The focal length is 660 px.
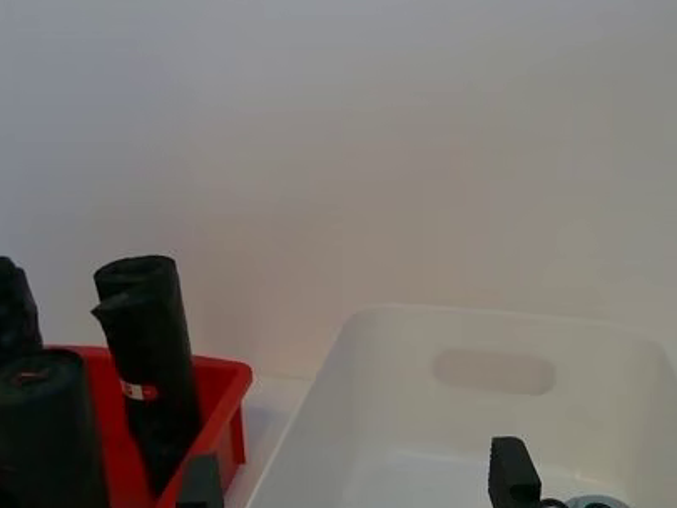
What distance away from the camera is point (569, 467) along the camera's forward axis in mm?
437

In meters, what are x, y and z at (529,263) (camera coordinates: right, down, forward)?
(0.142, 0.007, 0.488)

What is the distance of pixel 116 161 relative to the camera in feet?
1.739

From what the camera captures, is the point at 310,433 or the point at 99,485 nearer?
the point at 99,485

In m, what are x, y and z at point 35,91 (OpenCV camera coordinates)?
(-0.239, -0.129, 0.520)

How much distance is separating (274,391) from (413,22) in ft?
1.025

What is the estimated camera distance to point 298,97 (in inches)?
18.83

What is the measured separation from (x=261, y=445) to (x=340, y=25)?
0.308 m

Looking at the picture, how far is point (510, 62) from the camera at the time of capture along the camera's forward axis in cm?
43.8

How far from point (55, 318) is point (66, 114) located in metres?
0.196

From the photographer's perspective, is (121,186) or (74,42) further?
(121,186)

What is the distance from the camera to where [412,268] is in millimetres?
511

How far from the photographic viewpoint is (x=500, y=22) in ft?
1.409

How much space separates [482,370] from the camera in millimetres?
440

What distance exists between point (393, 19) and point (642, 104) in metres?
0.173

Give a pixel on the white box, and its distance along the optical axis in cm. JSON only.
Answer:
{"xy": [360, 445], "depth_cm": 45.1}

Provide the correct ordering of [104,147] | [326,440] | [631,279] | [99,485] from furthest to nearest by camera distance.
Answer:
[104,147]
[631,279]
[326,440]
[99,485]

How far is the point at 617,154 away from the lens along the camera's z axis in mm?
445
